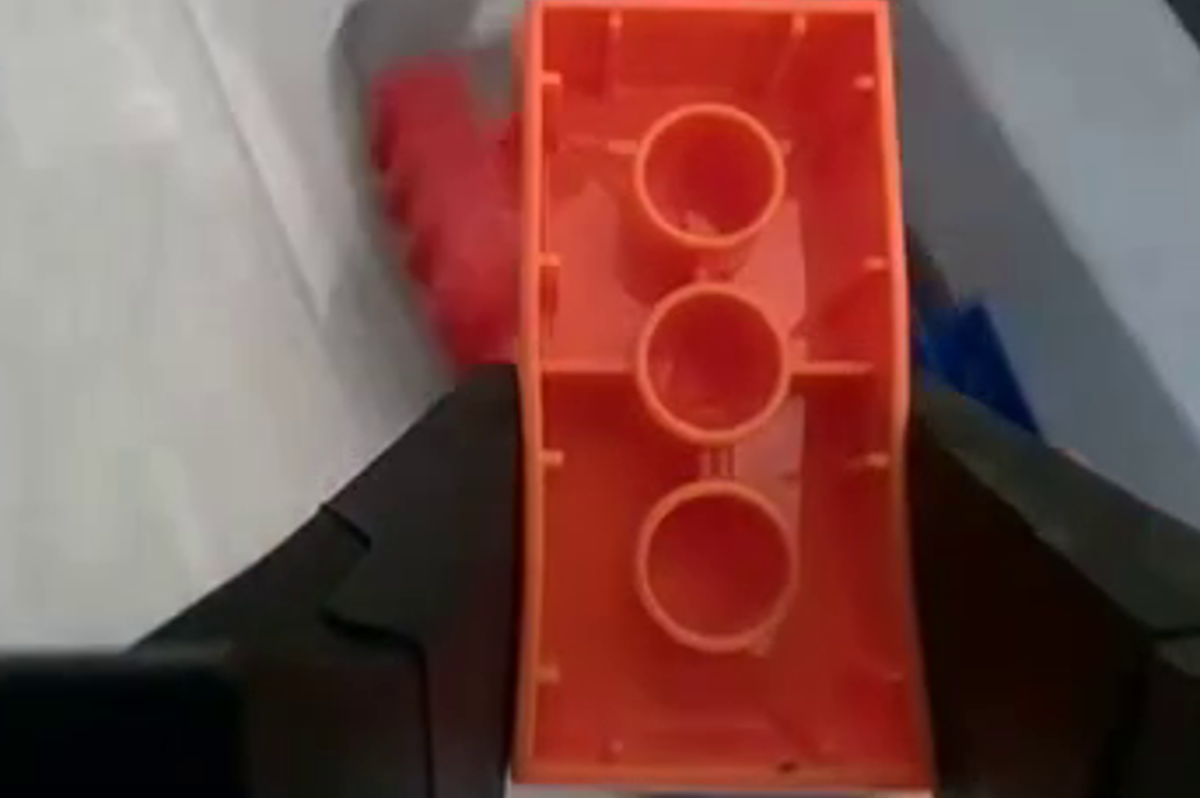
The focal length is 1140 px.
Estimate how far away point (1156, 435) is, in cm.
24.7
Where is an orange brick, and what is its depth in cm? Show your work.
Position in the image: (708, 449)
Edge pixels: (523, 392), (907, 392)
Span in the image = 907 - 523 = 384 px
Physical span: about 3.1 cm
Distance from the camera = focal length * physical span / span in the image = 1140 * 3.1 / 384 = 9.2 cm
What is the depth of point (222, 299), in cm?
28.8
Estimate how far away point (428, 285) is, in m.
0.245
